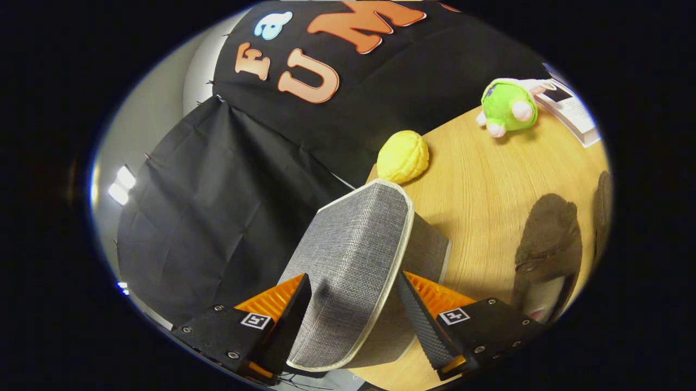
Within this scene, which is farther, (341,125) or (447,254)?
(341,125)

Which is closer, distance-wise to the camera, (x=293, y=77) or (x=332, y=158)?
(x=293, y=77)

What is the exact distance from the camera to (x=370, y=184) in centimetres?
19.3

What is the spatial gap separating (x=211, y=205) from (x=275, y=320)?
39.69 inches

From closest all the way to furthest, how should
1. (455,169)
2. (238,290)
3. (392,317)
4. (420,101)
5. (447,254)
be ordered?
(392,317) → (447,254) → (455,169) → (420,101) → (238,290)

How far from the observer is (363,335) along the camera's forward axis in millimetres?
114

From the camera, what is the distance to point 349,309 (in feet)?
0.396

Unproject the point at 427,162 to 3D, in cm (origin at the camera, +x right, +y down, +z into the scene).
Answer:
(18.8, -11.6, 41.1)

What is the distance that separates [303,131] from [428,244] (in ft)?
3.072

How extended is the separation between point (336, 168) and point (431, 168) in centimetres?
70.7

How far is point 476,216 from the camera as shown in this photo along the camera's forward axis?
24.1 cm

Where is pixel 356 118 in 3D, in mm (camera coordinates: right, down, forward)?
(15, -422, 701)

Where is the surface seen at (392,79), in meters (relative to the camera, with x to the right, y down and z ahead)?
(0.139, -0.496, 0.466)

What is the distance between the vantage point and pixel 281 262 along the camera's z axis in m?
0.821

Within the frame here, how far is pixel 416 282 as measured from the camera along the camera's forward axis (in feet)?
0.404

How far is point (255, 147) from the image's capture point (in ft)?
2.988

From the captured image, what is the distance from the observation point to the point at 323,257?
6.98 inches

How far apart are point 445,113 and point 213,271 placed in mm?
1354

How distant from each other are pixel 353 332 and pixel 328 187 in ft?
2.985

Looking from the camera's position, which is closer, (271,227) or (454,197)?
(454,197)

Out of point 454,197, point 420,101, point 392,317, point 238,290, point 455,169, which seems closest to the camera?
point 392,317

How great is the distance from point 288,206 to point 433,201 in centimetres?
74.8

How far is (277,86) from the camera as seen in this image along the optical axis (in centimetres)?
65.1
